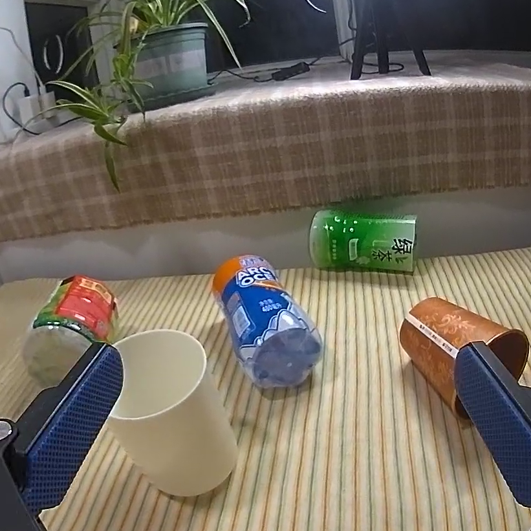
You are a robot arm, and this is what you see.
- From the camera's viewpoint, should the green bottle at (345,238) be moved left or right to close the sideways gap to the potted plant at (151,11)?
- Left.
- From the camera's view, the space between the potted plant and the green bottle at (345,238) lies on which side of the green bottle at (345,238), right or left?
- Left.
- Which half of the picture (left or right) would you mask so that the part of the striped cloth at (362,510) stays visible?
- Left.
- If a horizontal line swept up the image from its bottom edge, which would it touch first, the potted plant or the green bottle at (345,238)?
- The green bottle.
